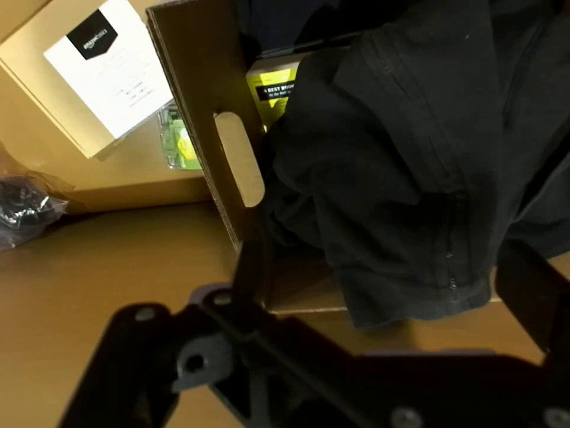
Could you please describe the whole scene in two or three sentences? A cardboard box with a cut-out handle holds a dark piece of fabric and a yellow item with printed text. To its left are more cardboard, a white paper with a black label, a small green and yellow item, and something dark in clear plastic. Dark gripper parts are visible along the bottom of the view.
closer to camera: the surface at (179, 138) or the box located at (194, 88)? The box located at (194, 88)
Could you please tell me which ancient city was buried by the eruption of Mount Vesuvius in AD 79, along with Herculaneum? Pompeii
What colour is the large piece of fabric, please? Black or very dark grey
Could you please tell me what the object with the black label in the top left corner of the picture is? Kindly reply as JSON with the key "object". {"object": "a white sheet of paper"}
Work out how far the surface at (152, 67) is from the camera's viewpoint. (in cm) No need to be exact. 55 centimetres
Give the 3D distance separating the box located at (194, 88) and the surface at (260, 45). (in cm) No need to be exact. 18 centimetres
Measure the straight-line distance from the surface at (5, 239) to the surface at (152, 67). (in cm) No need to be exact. 36 centimetres
